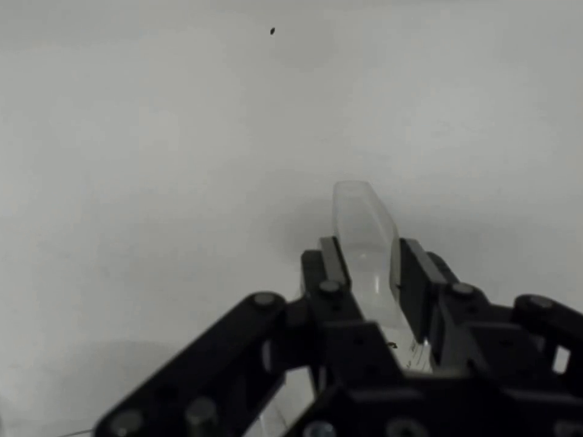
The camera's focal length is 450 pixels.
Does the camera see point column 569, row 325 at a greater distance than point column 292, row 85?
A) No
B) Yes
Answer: A
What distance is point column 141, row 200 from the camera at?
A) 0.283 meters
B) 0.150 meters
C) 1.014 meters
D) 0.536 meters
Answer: A
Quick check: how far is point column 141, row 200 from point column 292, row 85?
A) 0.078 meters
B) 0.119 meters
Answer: B
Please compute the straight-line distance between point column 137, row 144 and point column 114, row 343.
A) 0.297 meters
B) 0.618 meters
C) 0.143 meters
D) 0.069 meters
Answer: C
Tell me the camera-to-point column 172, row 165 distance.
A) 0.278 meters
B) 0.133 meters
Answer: A
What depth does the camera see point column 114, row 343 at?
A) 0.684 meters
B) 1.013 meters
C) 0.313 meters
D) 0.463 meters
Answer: C
